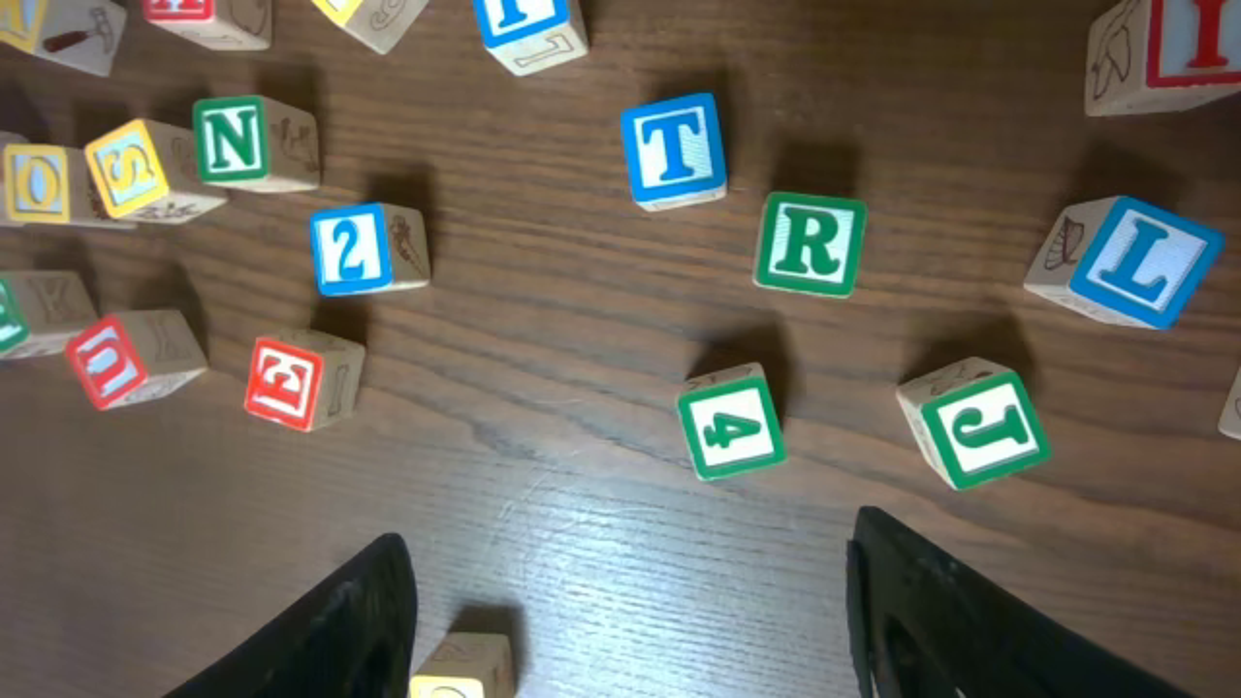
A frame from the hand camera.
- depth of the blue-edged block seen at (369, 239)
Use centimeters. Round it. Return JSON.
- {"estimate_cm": 22}
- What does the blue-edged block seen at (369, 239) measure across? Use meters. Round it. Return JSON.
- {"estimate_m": 0.04}
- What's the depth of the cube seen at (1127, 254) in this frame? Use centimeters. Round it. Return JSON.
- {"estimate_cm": 18}
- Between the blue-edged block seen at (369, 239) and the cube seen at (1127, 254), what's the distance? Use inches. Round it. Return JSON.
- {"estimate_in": 9}
